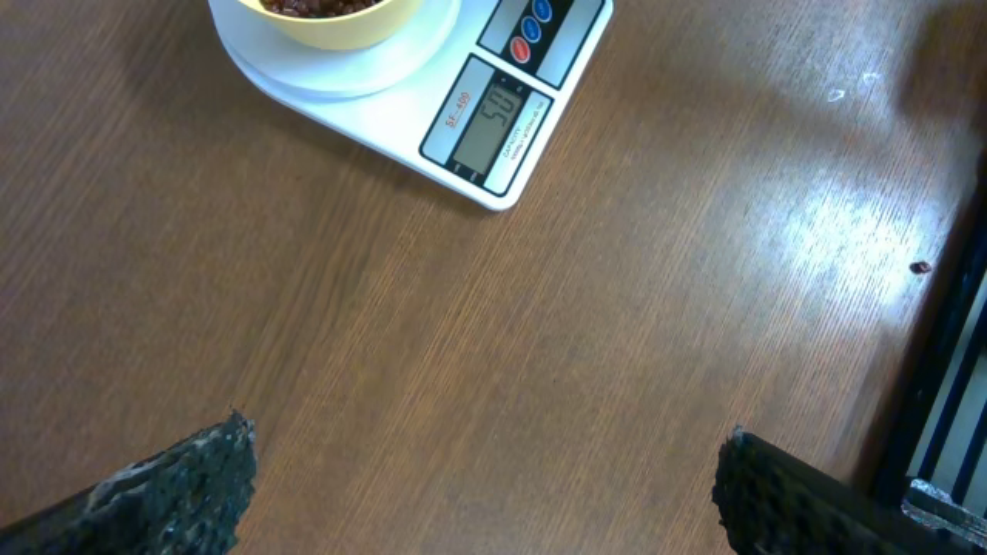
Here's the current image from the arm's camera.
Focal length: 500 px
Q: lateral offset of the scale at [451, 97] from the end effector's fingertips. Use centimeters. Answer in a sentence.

In the left-right direction, the scale at [451, 97] is displaced from the claw by 2.4 centimeters left.

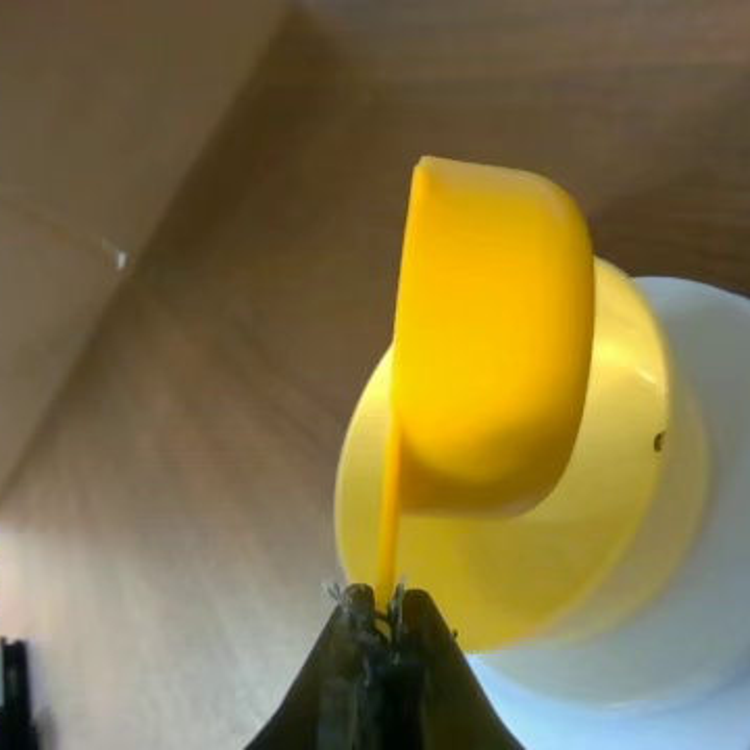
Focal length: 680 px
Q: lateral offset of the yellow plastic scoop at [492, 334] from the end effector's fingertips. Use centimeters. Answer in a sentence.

In the left-right direction, the yellow plastic scoop at [492, 334] is displaced from the claw by 1.6 centimeters right.

